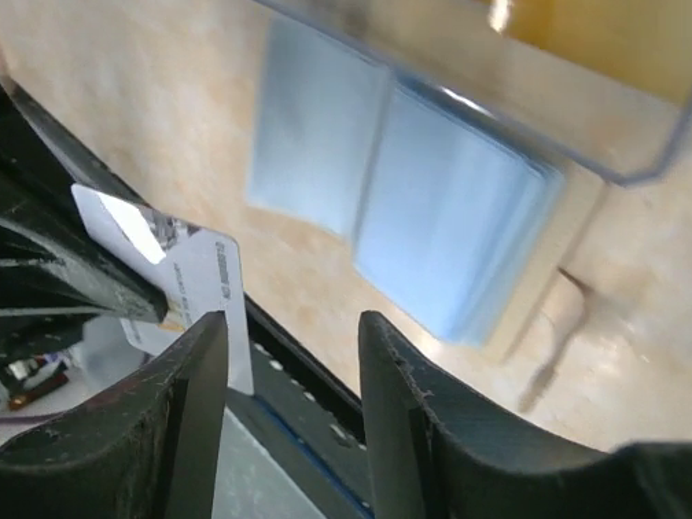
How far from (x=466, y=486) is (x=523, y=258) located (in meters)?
0.17

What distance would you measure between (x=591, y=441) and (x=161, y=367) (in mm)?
193

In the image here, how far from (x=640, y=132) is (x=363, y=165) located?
115 mm

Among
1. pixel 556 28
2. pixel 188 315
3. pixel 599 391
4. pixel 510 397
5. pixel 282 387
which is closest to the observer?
pixel 556 28

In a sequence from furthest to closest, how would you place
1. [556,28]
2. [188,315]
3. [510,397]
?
[510,397]
[188,315]
[556,28]

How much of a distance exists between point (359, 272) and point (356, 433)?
0.420 feet

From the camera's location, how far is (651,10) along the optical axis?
0.13m

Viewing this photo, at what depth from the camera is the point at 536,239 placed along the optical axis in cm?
21.3

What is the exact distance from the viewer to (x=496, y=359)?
256mm

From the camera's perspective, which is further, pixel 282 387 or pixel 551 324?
pixel 282 387

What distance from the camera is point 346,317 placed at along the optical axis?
32.6 centimetres

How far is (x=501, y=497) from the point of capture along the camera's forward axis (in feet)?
0.15

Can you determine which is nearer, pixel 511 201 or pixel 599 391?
pixel 511 201

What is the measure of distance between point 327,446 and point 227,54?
0.864 ft

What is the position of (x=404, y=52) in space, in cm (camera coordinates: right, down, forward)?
(2.1, -7.6, 21.8)

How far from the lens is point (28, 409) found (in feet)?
3.08

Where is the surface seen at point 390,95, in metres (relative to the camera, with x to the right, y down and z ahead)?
(0.017, -0.062, 0.225)

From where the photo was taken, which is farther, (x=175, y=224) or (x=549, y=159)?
(x=549, y=159)

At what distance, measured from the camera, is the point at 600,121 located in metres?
0.18

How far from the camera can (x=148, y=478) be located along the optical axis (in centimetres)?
6.9

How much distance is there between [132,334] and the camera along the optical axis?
0.22m

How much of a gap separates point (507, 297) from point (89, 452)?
0.631 ft

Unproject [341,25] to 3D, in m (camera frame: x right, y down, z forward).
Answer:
(-0.002, -0.094, 0.234)
